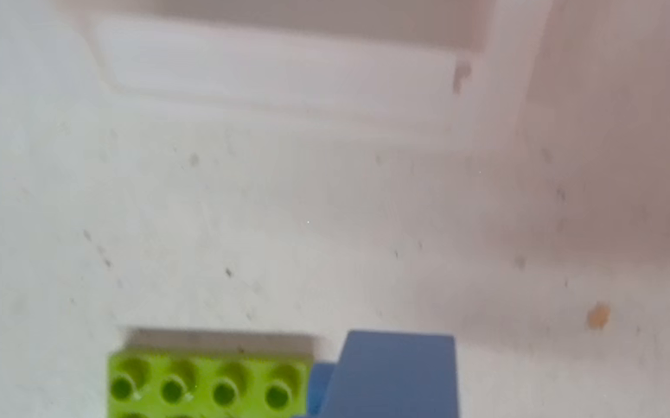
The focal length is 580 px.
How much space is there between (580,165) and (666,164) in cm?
2.4

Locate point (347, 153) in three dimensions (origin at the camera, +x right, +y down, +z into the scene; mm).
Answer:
(4, -17, 180)

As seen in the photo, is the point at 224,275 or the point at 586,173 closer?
the point at 586,173

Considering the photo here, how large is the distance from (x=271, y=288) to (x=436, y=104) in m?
0.081

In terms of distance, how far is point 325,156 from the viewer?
18.2 centimetres

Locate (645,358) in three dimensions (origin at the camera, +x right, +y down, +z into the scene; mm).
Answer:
(91, 40, 169)

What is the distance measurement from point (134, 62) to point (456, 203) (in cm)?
9.7

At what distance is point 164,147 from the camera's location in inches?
7.49

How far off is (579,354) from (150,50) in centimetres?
14.3

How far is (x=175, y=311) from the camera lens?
0.193 m

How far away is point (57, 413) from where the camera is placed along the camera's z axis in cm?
20.1

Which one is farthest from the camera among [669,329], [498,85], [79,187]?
[79,187]

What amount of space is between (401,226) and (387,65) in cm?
6.0

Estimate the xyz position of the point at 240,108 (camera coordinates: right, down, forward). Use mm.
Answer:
(-24, -25, 150)

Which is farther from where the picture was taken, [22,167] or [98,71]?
[22,167]

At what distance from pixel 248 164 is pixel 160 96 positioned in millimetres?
41

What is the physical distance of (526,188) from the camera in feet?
0.563

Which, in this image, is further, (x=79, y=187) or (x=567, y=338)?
(x=79, y=187)

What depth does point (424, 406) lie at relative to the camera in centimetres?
8.6

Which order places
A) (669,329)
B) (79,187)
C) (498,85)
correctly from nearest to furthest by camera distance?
(498,85) → (669,329) → (79,187)

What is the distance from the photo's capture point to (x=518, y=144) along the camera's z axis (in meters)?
0.171

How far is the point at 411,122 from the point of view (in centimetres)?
14.2

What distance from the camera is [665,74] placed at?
0.163 meters
